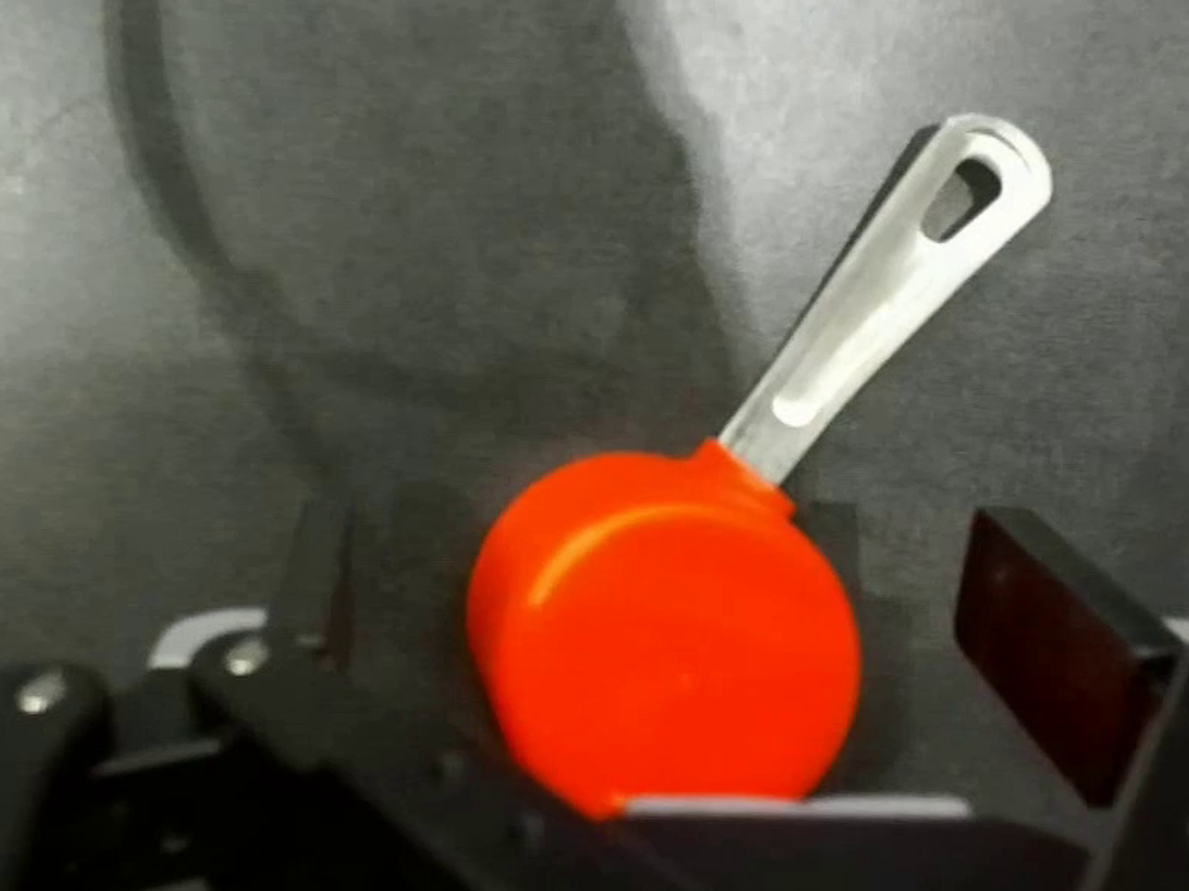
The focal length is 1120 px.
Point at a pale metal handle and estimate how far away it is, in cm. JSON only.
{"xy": [873, 292], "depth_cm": 18.1}
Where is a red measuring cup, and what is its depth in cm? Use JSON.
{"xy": [668, 634], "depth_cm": 14.9}
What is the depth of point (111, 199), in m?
0.176
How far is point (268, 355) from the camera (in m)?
0.179
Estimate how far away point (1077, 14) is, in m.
0.178
